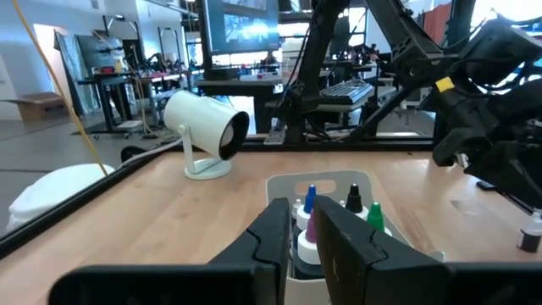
need distance the spot at pixel column 412, row 63 to the spot at pixel column 126, row 105
(in cm) Answer in JSON.
Answer:
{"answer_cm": 462.4}
What is the Euclidean distance between the spot at pixel column 259, row 288 and the spot at pixel column 224, row 158, in cm? Answer in JSON.
Answer:
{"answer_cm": 54.7}
Does the spot at pixel column 412, row 63 or the spot at pixel column 126, row 105 sit farther from the camera? Answer in JSON.
Answer:
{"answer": "spot at pixel column 126, row 105"}
What's the distance from my viewpoint to the spot at pixel column 224, row 158, in cm? Answer in JSON.
Answer:
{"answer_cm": 57.7}
